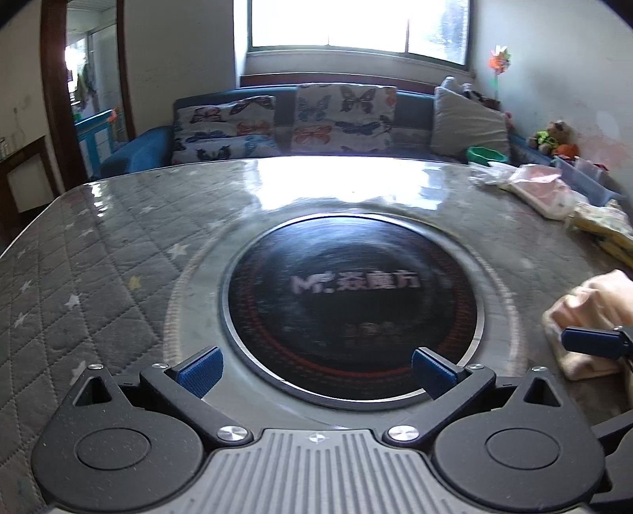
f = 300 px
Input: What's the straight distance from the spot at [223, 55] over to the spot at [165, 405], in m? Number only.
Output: 2.036
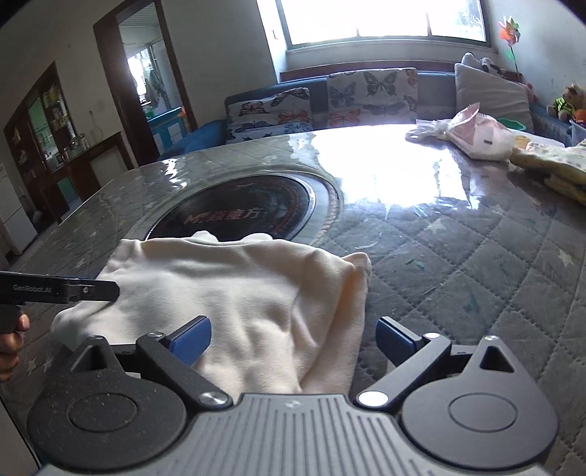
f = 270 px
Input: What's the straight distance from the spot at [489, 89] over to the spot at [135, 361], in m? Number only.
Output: 2.072
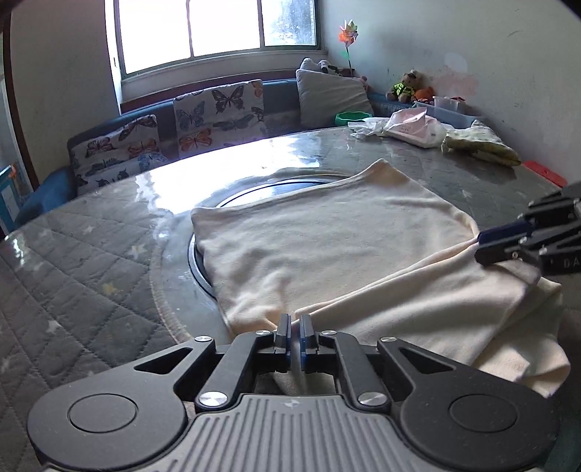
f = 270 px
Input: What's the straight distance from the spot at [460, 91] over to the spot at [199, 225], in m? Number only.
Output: 1.980
